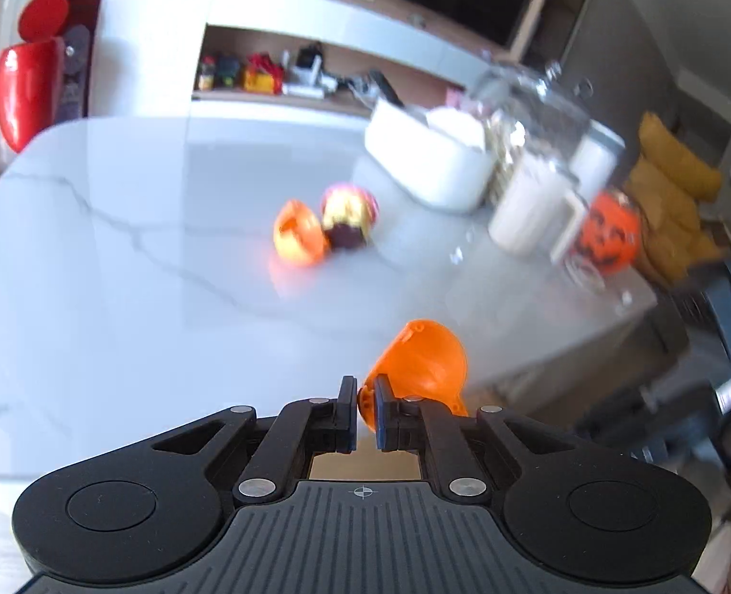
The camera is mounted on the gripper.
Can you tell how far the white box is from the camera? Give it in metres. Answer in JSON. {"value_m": 0.459}
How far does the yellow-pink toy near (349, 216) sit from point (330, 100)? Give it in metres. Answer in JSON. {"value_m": 1.421}
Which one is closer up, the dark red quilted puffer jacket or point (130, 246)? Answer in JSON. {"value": null}
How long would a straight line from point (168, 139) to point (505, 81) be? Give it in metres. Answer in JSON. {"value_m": 0.531}
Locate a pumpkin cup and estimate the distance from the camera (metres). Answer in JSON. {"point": [609, 233], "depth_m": 0.470}
